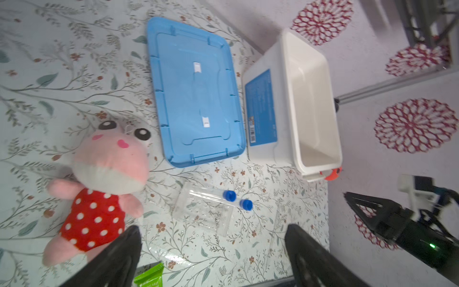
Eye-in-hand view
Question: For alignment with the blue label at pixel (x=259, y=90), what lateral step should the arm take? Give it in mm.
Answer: 126 mm right

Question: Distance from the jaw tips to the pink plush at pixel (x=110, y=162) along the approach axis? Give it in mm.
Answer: About 134 mm

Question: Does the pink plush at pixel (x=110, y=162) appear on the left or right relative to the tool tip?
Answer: Left

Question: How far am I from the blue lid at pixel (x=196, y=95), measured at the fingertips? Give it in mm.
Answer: About 367 mm

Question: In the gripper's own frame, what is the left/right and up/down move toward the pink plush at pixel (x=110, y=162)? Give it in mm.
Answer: 147 mm left, 39 mm down

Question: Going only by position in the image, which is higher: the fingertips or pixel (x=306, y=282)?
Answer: The fingertips

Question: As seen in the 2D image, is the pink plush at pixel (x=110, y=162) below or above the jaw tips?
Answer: Above

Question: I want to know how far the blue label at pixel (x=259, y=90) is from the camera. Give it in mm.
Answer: About 446 mm

